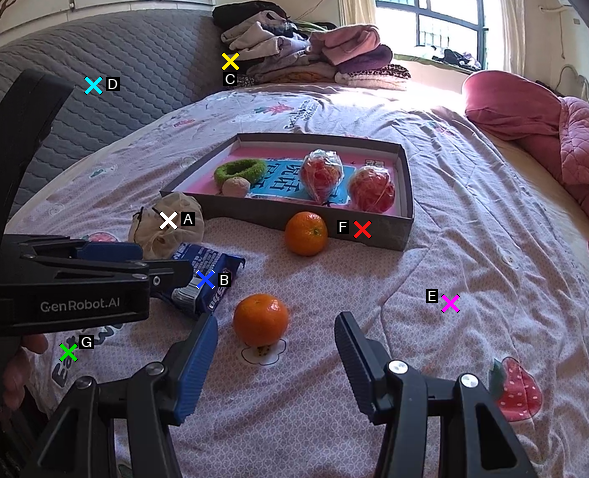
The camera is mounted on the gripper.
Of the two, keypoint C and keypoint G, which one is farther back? keypoint C
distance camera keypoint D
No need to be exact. about 54 cm
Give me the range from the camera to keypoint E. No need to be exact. about 18 cm
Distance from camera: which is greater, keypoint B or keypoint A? keypoint A
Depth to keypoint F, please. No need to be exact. about 24 cm
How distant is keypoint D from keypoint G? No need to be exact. about 87 cm
